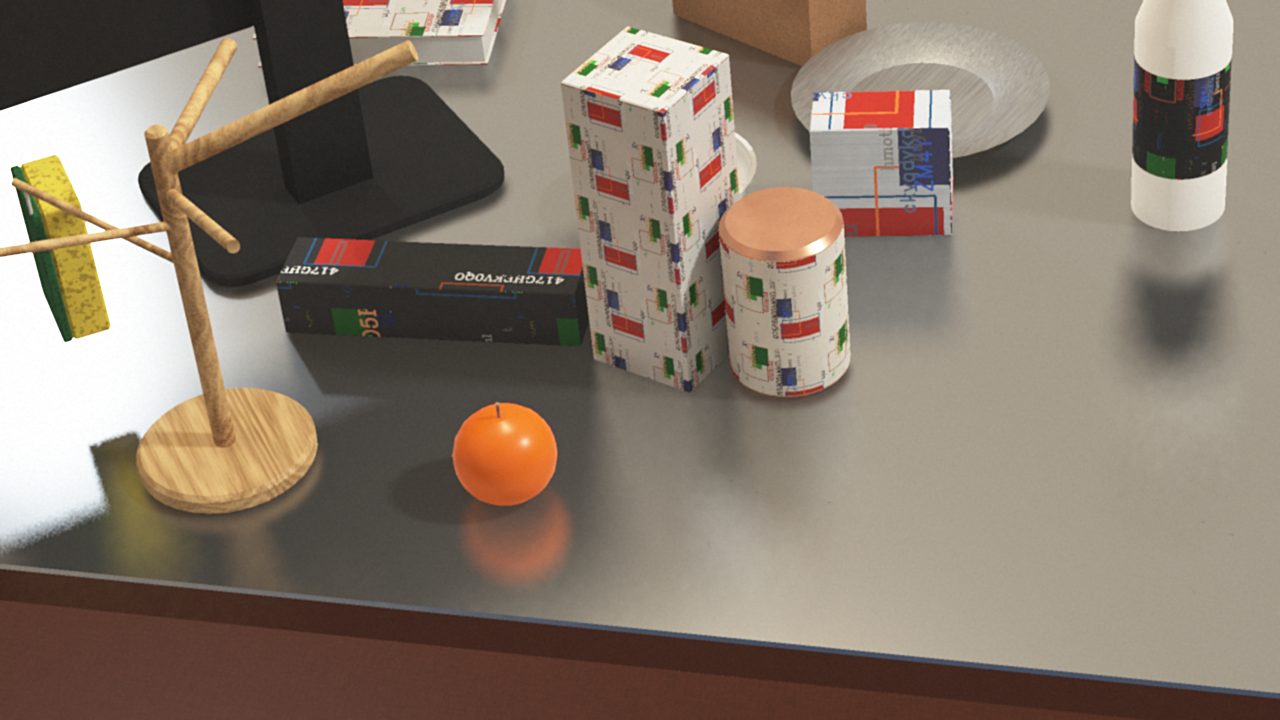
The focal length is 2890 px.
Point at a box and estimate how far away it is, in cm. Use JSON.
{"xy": [885, 160], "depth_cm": 184.2}
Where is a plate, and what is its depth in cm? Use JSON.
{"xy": [936, 59], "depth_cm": 203.4}
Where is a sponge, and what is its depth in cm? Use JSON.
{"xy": [62, 266], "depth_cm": 174.0}
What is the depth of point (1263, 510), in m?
1.637
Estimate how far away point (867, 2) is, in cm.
211.3
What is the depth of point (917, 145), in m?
1.833
